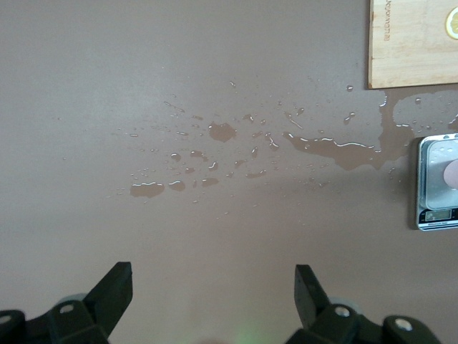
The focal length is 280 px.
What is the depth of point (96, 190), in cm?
58.3
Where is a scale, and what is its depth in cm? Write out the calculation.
Location: (437, 182)
Endpoints: (436, 135), (436, 229)
Span in pixels = 229 − 135 = 94 px
Real span ≈ 20.2 cm
Distance = focal length × real span ÷ span in pixels = 280 × 20.2 ÷ 94 = 60.2 cm
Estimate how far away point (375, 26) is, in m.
0.513
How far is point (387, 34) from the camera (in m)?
0.516
